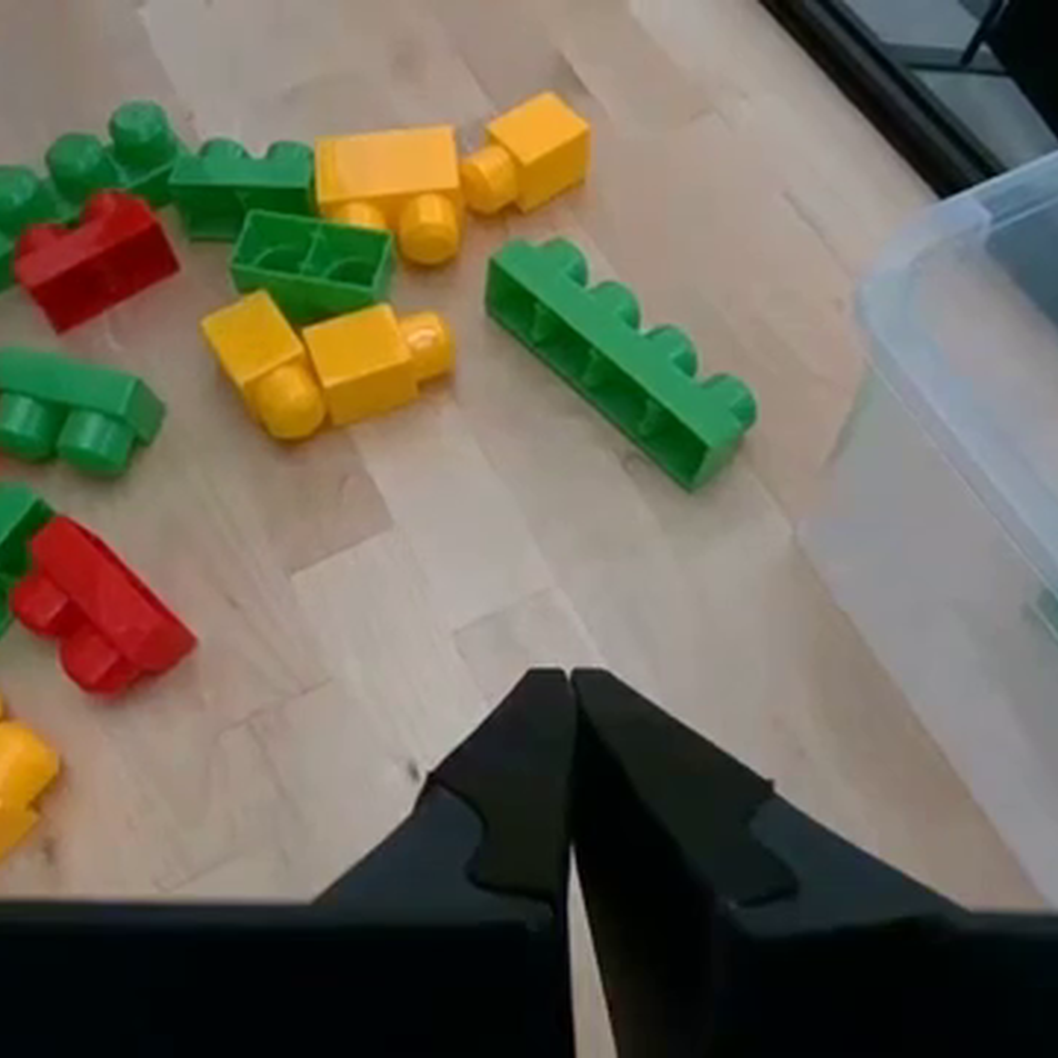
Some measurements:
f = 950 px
If the photo is trimmed a little at a time from the bottom, which of the small green block at column 318, row 263 or the red block at column 83, row 603 gets cut off first?
[A] the red block
[B] the small green block
A
If something is placed just right of the red block at column 83, row 603 in the picture, is it on the side of the red block at column 83, row 603 that faces the small green block at column 318, row 263?
[A] no
[B] yes
B
If a scanner swept across the photo starting from its left edge, which would it reach first, the red block at column 83, row 603 or the small green block at column 318, row 263?
[A] the red block
[B] the small green block
A
In pixel coordinates where y counts downward from the top row, which of the red block at column 83, row 603 or the small green block at column 318, row 263 has the larger y value?
[A] the red block
[B] the small green block
A
